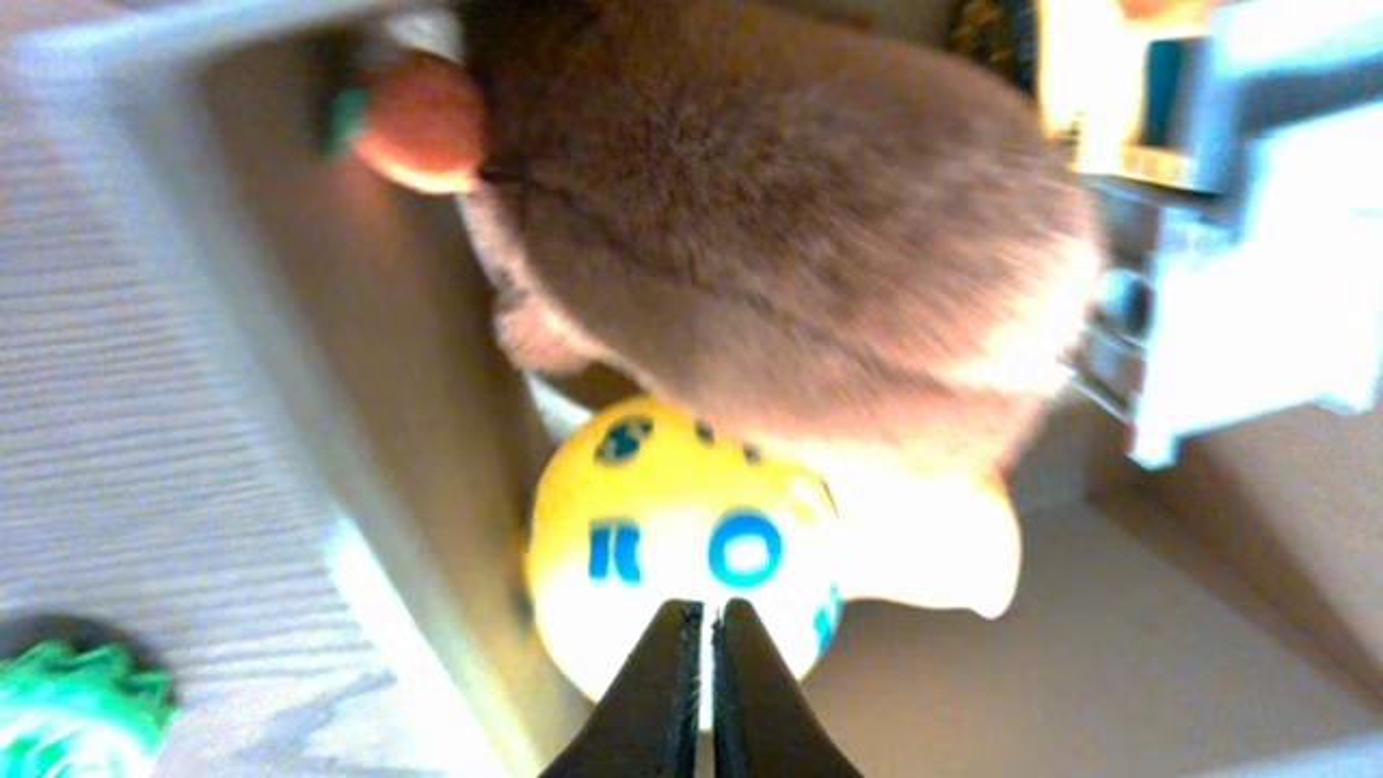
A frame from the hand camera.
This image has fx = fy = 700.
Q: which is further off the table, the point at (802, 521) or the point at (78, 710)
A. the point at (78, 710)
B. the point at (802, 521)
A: B.
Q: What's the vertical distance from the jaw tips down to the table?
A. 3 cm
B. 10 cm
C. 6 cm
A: B.
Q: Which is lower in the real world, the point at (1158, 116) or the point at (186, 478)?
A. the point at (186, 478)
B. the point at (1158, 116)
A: A.
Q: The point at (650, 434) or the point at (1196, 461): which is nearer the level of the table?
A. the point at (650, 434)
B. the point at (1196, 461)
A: B.
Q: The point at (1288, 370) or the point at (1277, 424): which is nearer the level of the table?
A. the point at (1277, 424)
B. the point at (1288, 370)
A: A.
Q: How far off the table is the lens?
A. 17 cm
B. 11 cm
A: A.
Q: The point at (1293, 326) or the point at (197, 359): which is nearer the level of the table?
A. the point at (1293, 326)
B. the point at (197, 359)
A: B.
